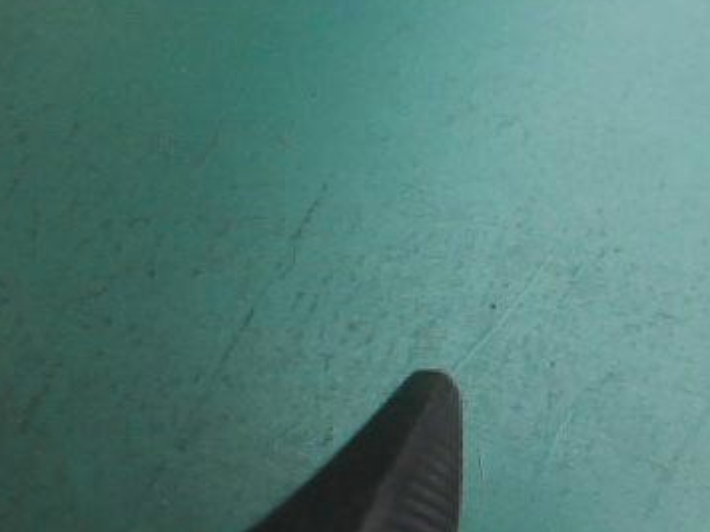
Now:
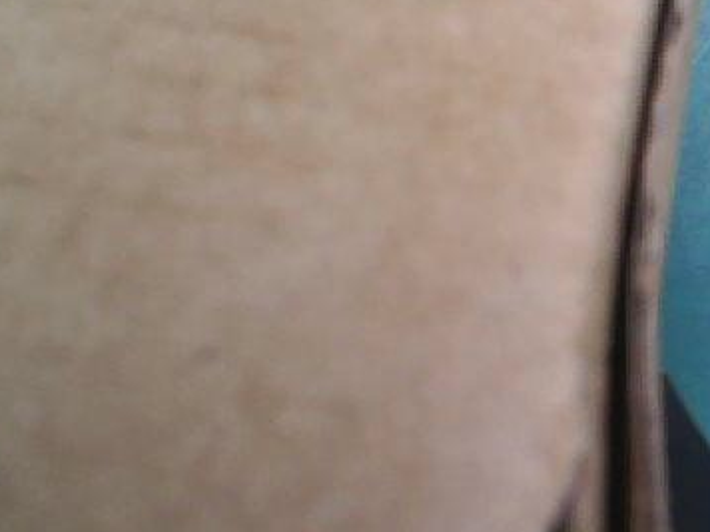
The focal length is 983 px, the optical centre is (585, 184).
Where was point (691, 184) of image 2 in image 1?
hidden
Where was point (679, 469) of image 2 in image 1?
on the gripper
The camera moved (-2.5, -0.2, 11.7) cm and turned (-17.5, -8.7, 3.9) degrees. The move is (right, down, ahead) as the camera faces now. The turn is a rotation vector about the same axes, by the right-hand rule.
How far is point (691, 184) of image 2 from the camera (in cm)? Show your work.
Same point in image 1: hidden, so can't triangulate
Depth ≈ 25.4 cm
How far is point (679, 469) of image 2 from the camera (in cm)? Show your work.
Same point in image 1: it moves with the camera, so can't triangulate
Depth ≈ 9.4 cm
